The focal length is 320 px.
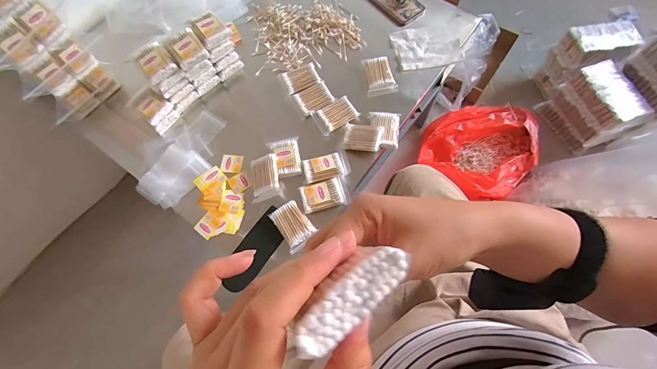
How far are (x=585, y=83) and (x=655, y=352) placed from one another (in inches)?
37.34

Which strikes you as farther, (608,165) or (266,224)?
(608,165)

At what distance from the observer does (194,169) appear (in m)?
0.645

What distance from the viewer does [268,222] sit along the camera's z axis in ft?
1.973

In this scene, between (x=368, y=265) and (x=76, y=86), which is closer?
(x=368, y=265)

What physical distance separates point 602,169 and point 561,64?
1.271 feet

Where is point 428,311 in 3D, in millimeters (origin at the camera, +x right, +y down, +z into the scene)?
(126, 160, 404)

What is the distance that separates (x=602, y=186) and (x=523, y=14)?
0.793m

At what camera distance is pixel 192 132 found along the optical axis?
67.7 centimetres

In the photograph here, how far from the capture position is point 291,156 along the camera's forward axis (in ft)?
2.093

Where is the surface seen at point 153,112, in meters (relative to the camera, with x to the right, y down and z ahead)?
(-0.350, -0.143, 0.641)

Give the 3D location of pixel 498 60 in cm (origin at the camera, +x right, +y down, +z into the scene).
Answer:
(62.5, -45.8, 118.2)

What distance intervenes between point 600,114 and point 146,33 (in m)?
1.271

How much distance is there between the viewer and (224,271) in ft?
0.582

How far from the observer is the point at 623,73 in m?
0.954

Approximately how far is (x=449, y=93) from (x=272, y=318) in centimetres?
123.9

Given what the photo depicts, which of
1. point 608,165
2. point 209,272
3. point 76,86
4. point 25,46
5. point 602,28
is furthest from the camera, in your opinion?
point 602,28

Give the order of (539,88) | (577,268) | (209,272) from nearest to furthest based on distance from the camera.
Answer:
(209,272)
(577,268)
(539,88)

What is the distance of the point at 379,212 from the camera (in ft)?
0.699

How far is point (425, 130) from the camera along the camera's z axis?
1.097 m

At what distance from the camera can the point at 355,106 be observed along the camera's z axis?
2.228 feet

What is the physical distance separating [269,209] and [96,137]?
1.432 feet

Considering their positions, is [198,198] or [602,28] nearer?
[198,198]
